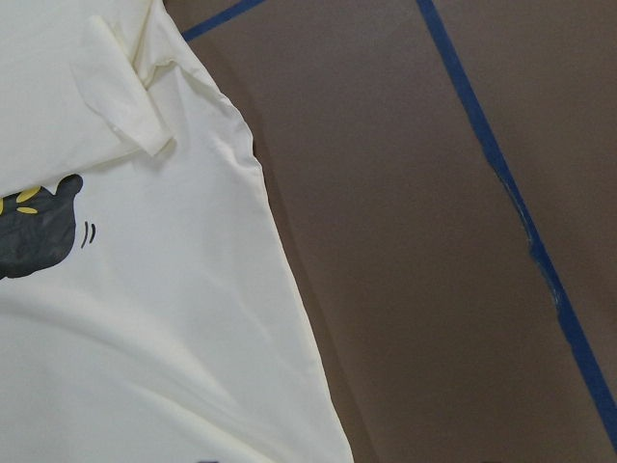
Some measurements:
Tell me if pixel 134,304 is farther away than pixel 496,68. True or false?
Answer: true
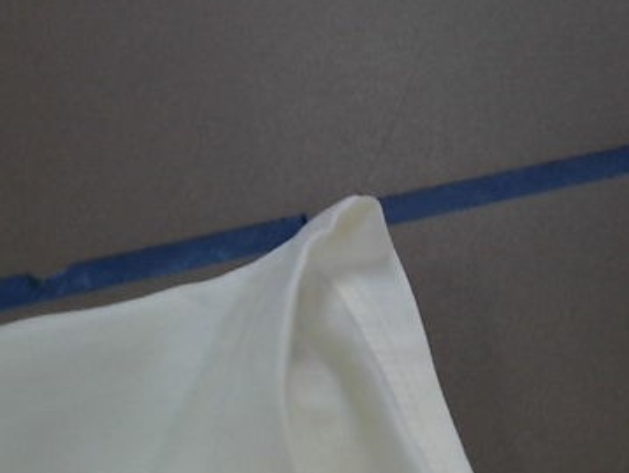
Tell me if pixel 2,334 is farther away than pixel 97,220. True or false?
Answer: false
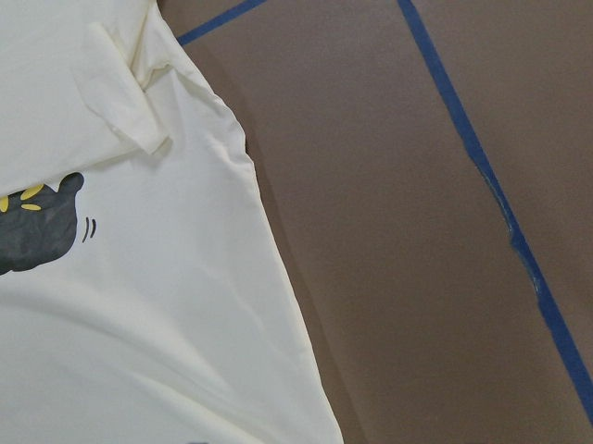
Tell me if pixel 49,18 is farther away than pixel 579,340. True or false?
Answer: true
